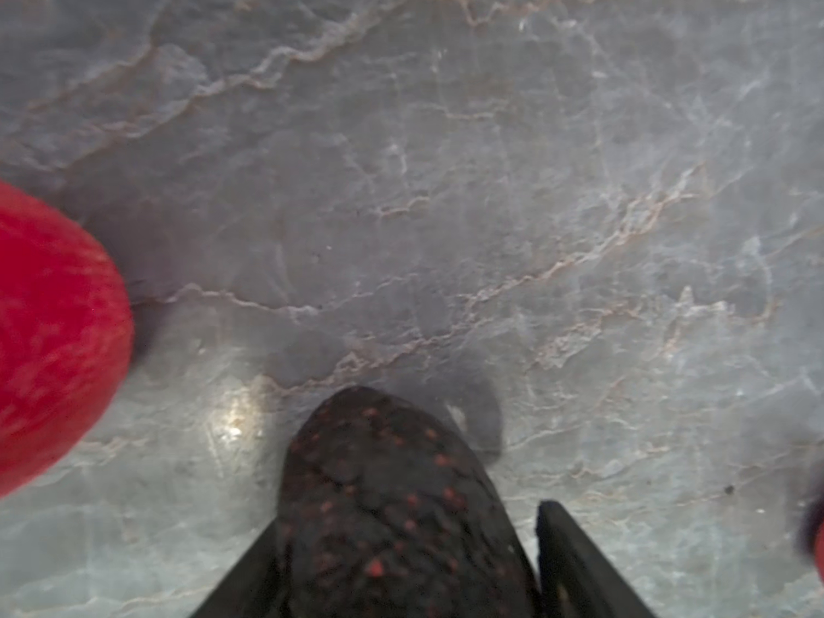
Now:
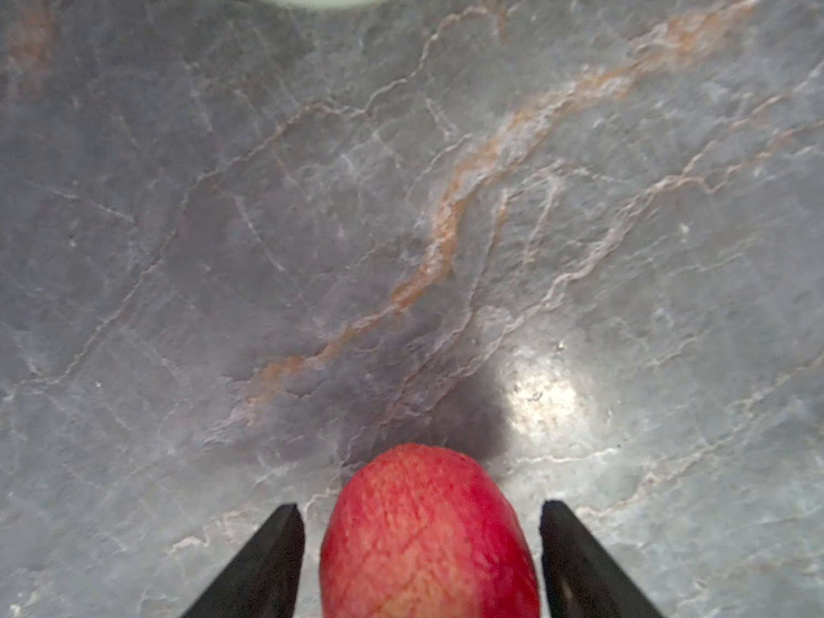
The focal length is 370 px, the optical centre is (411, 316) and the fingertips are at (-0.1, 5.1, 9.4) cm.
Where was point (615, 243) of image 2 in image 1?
[356, 35]
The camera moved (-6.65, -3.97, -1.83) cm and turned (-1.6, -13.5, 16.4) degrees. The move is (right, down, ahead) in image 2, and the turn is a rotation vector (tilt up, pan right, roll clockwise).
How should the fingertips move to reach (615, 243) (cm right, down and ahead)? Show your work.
In image 1: (356, 35)
Lens distortion: small
Without the rotation = (356, 35) rotated by (1.6, 13.5, -16.4) degrees = (364, 42)
Parallax in x = 364 − 615 = -251 px
Pixels from centre = 364 − 411 = -47 px
Depth = (focal length × move right − pixels from centre × move ahead) ÷ parallax = (370 × (-6.65) − (-47) × (-1.83)) ÷ (-251) = (-2460.5 − 86.01) ÷ (-251) = -2546.51 ÷ (-251) = 10.1 cm
Right of the camera = (x − centre x) × depth ÷ focal length = (615 − 411) × 10.1 ÷ 370 = 5.6 cm
Down from the camera = (y − centre y) × depth ÷ focal length = (243 − 316) × 10.1 ÷ 370 = -2.0 cm
From the fingertips = (right, down, depth) − fingertips = (5.6, -2.0, 10.1) − (-0.1, 5.1, 9.4) = (5.7, -7.1, 0.7) cm
Between the fingers? no
